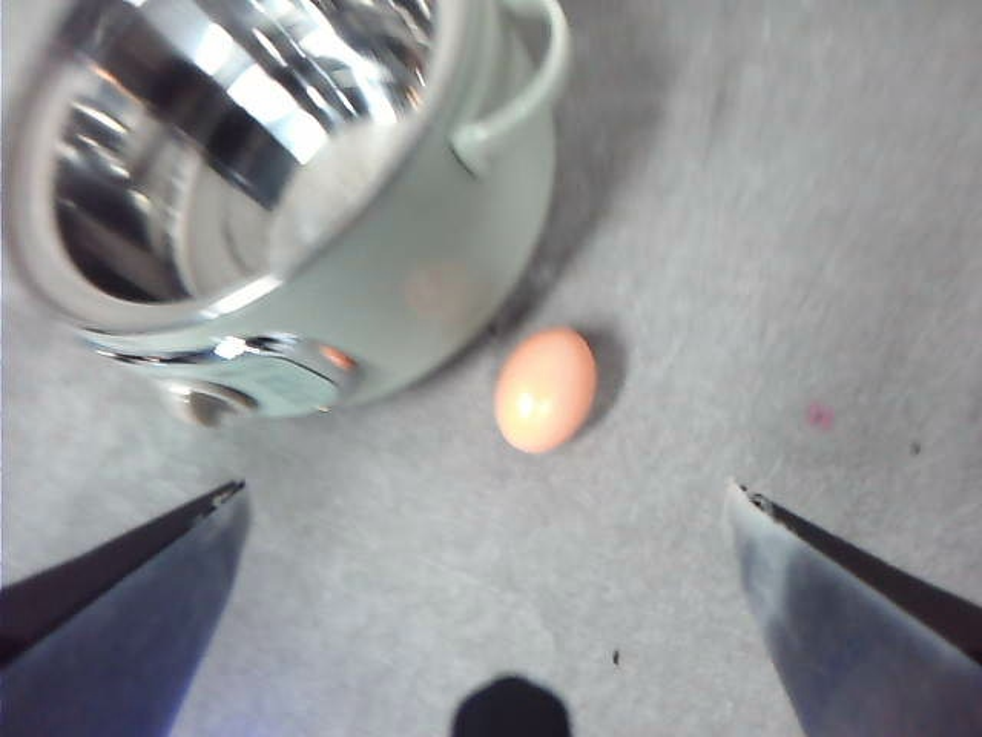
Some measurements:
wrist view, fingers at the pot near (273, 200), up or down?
up
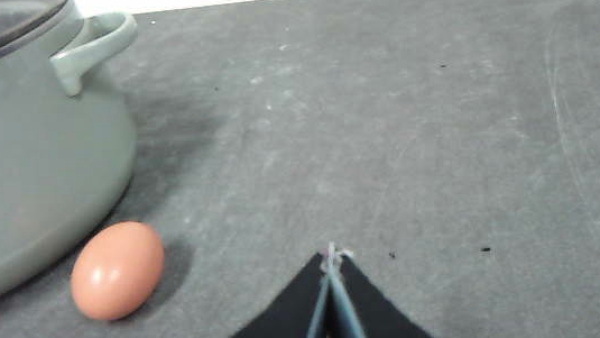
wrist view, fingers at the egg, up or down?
down
